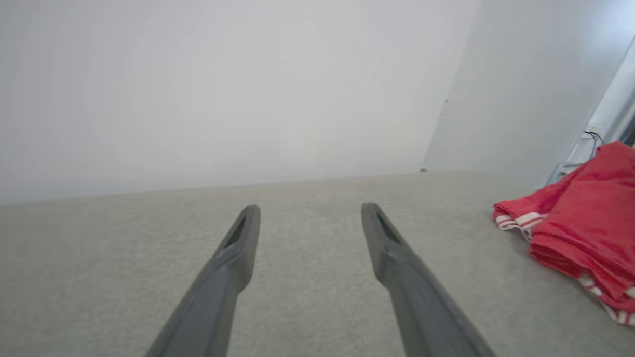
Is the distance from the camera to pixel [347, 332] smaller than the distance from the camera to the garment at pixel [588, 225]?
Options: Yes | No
Yes
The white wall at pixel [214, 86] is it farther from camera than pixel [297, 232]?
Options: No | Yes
Yes
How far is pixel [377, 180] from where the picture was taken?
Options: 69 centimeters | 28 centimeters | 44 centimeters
44 centimeters
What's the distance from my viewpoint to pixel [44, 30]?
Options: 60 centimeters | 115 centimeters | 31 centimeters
31 centimeters
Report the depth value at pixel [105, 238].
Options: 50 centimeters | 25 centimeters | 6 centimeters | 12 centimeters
25 centimeters
